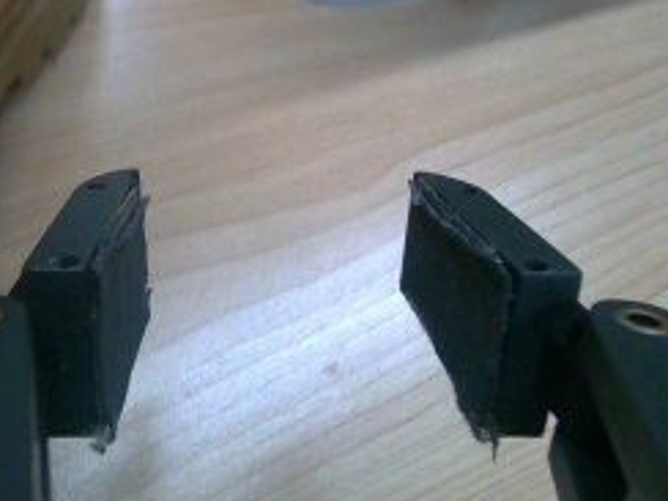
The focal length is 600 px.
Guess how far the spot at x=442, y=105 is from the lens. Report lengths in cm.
about 22.5 cm
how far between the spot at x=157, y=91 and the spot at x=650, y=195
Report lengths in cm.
about 17.5 cm
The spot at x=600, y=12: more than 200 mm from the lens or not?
yes
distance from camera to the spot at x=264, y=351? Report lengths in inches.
about 6.2 in
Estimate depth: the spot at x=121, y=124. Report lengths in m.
about 0.185 m
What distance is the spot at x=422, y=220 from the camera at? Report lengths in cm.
about 10.5 cm
